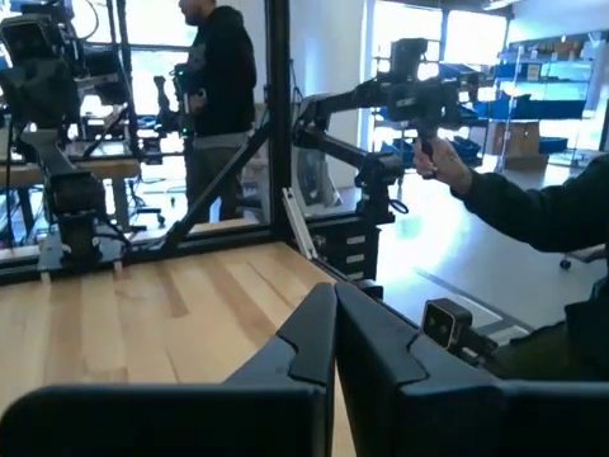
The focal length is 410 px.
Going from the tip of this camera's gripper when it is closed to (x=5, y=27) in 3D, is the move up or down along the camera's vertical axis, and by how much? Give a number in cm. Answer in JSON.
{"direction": "up", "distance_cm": 25.3}

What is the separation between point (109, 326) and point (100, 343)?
1.49 inches

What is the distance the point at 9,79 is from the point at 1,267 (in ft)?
1.207

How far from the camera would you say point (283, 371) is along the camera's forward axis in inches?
2.42

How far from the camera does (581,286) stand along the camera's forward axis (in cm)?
269.4

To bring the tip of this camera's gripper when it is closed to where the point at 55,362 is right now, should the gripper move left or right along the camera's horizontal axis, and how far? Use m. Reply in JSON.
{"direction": "left", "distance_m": 0.293}

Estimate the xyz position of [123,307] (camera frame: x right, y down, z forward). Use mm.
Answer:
(-259, 113, 581)

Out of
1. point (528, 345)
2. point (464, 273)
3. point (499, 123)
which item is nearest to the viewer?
point (528, 345)

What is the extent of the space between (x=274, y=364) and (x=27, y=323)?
60.8cm

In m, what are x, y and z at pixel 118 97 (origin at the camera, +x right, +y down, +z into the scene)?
(-0.237, -0.167, 0.519)

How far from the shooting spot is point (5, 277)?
0.651 m

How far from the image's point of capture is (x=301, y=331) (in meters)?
0.076

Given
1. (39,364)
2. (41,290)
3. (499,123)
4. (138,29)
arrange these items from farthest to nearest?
1. (499,123)
2. (138,29)
3. (41,290)
4. (39,364)

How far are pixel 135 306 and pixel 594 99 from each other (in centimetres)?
535.2

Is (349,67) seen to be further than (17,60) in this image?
Yes

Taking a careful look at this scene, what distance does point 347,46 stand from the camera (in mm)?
4205

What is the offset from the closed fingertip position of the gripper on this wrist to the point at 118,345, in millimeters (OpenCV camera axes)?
(-233, 122, 381)

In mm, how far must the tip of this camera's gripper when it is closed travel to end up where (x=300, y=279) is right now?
567

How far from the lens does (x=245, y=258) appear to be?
0.766 metres

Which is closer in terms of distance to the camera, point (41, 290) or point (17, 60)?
point (17, 60)

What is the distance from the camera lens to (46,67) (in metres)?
0.480

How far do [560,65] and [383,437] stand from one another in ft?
18.164

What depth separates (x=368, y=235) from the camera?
37.04 inches

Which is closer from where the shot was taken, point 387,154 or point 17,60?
point 17,60

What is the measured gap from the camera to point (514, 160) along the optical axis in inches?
175.45

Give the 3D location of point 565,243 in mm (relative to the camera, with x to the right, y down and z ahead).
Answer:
(498, 28, 786)

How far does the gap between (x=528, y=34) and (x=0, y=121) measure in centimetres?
553.5
